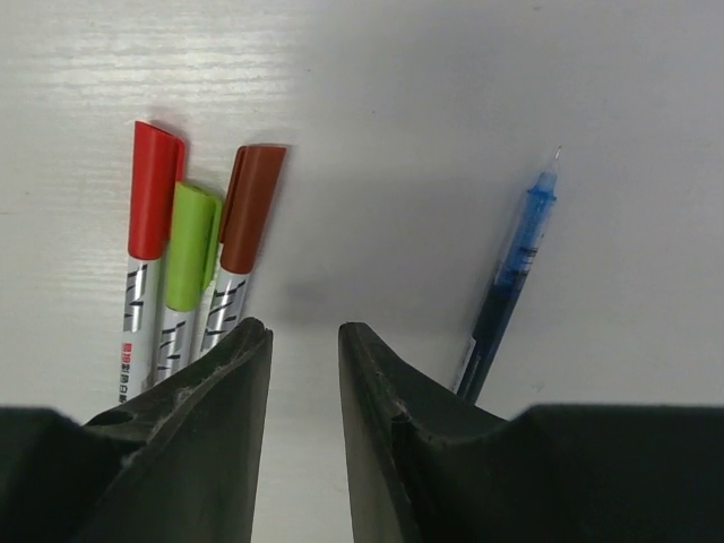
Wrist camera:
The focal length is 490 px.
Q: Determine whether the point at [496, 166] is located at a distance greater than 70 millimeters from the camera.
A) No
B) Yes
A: B
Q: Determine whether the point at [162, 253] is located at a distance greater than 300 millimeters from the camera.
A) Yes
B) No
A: B
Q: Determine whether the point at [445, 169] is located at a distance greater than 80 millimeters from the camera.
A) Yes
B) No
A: A
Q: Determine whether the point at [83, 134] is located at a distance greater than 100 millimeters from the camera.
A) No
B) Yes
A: B
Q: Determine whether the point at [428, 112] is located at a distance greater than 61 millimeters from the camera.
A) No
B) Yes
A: B
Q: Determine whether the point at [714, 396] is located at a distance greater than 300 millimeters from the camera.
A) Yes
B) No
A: B
